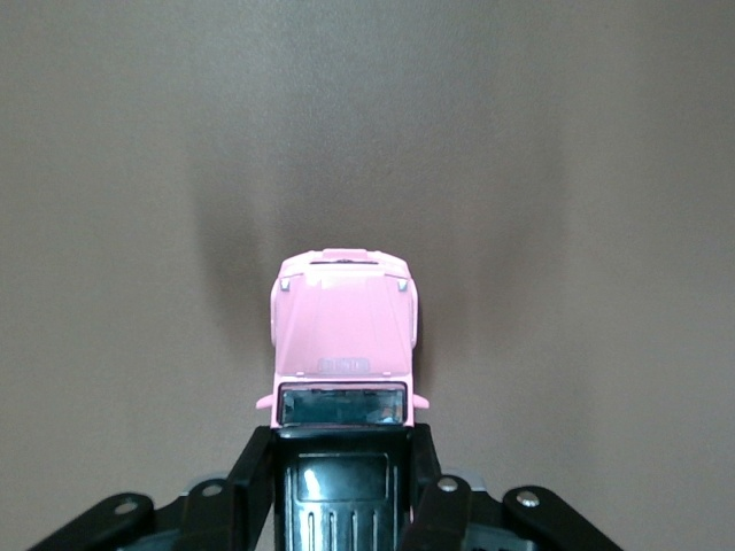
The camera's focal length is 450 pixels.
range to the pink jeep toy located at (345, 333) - 6.0 in
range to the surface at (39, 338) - 6.8 in
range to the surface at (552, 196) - 6.6 in
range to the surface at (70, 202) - 6.6 in
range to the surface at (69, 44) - 6.2 in
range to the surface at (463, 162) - 6.5 in
